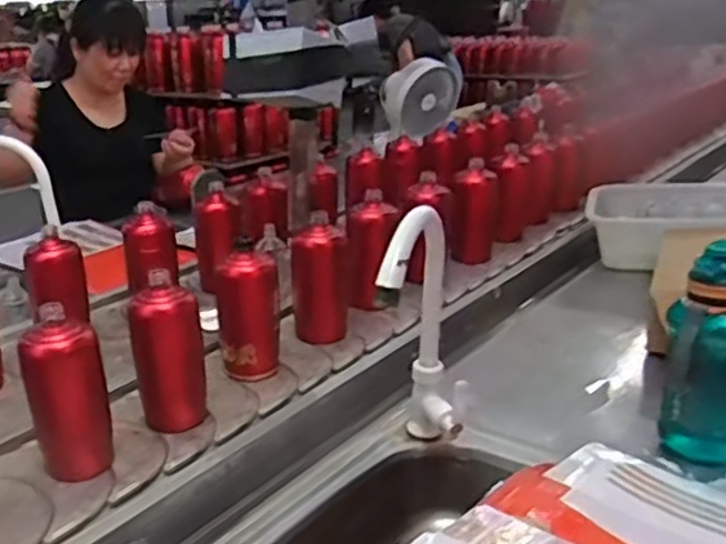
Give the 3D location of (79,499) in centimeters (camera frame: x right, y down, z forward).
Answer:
(-29.1, 23.4, 71.0)

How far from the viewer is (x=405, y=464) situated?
2.857 ft

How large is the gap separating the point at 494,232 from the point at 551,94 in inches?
56.83

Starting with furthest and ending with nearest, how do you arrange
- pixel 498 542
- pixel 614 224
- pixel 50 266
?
pixel 614 224, pixel 50 266, pixel 498 542

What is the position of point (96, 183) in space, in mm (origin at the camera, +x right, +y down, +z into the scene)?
(-726, -243, 1929)

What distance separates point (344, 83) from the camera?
1.114 m

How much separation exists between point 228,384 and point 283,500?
22.1 centimetres

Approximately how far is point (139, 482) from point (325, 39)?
0.675m

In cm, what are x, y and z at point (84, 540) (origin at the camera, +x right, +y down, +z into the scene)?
(-26.1, 25.3, 64.8)

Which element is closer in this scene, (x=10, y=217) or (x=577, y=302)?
(x=577, y=302)

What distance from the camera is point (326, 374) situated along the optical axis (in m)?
0.975

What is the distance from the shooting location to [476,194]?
1.366m

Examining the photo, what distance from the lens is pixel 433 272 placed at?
82.9 cm

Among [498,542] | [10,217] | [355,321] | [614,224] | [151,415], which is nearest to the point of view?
[498,542]

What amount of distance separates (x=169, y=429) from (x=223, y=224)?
457 millimetres

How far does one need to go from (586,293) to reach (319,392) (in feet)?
2.339

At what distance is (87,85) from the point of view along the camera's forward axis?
175.9cm

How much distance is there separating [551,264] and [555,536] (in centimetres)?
96.2

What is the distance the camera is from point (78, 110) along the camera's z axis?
70.83 inches

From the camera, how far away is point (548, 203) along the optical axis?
1.713m

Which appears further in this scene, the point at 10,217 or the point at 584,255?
the point at 10,217

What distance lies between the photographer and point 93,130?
1841 millimetres

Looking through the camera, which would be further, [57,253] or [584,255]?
[584,255]
